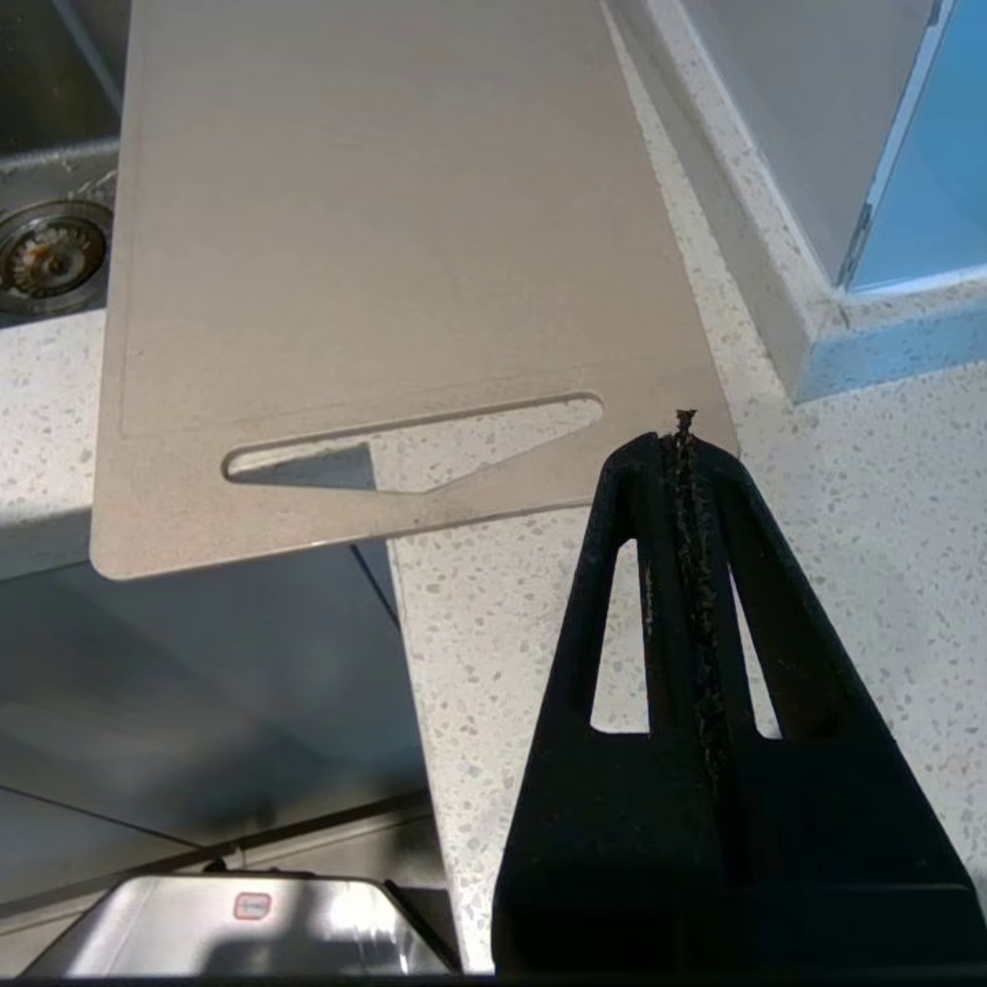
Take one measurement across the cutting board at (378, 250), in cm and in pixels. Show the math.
Actual size ≈ 24.9 cm
Edge pixels: (110, 294), (662, 204)
Size in the image = √((662 - 110)² + (294 - 204)²) = 559 px
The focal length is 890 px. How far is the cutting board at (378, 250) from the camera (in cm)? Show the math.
Depth = focal length × actual size / size in the image = 890 × 24.9 / 559 = 39.6 cm
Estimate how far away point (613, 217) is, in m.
0.401
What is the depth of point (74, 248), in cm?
71.4
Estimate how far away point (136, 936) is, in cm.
86.5
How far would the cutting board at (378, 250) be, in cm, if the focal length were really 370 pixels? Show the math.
Depth = focal length × actual size / size in the image = 370 × 24.9 / 559 = 16.5 cm
